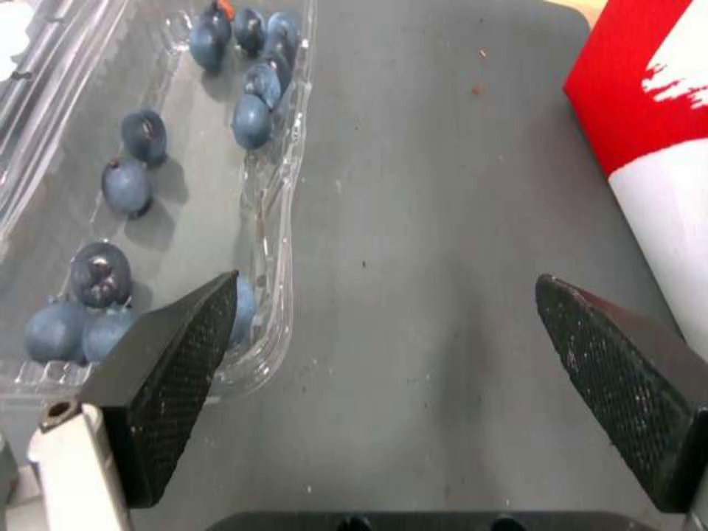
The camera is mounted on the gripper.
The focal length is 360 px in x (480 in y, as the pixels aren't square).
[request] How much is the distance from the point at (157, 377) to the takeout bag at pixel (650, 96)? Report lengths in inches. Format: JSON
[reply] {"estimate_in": 8.9}
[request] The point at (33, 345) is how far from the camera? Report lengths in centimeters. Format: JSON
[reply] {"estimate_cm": 12.4}
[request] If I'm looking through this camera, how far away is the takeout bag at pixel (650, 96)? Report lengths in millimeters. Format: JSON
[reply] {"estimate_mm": 174}
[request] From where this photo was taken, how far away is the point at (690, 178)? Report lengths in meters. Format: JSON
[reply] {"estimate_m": 0.152}
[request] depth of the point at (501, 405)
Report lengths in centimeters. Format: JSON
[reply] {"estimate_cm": 14.5}
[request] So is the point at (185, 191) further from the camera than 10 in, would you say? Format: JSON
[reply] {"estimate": false}
